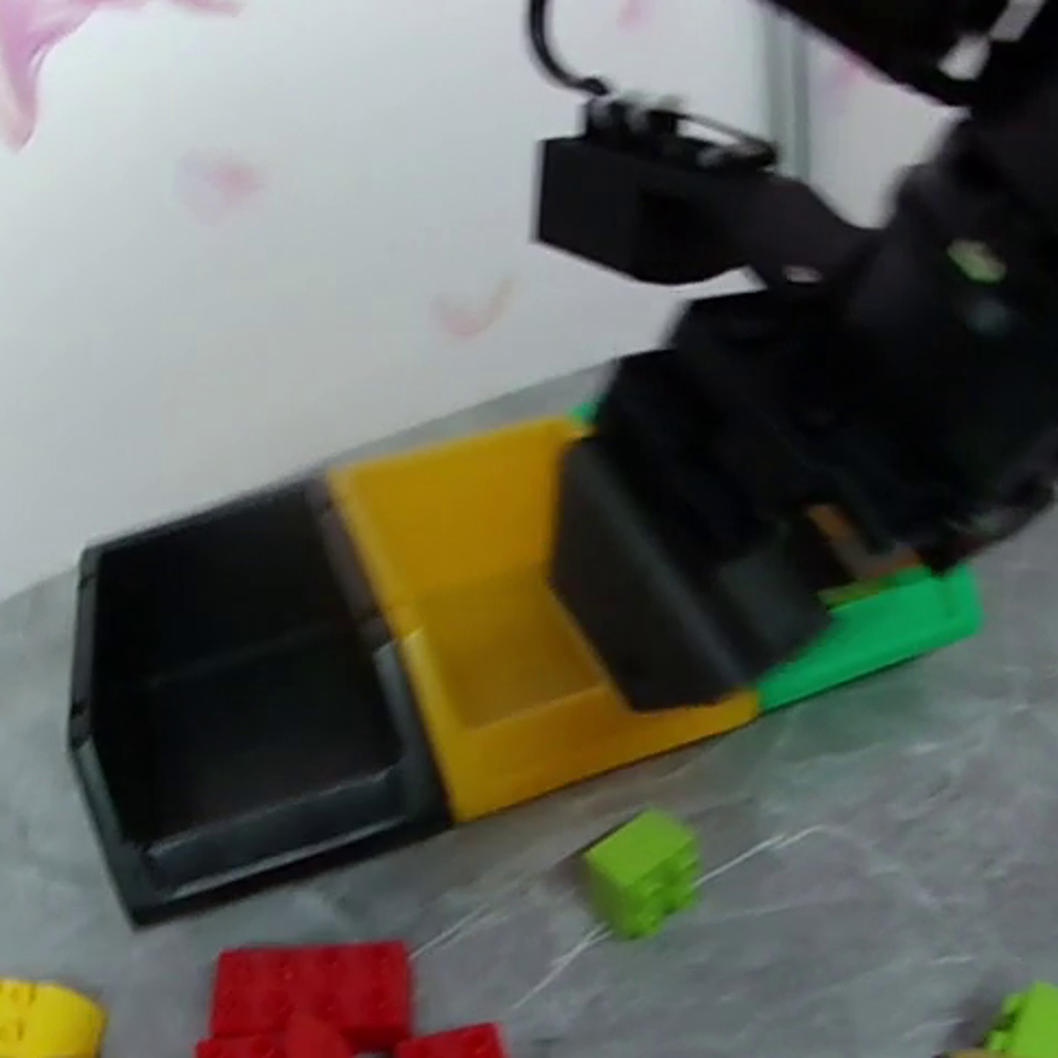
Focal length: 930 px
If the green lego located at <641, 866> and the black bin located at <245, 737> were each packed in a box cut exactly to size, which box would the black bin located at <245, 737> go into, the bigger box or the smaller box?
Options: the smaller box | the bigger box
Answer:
the bigger box
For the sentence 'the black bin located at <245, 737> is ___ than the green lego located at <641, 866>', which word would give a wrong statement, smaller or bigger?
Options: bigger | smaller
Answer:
smaller
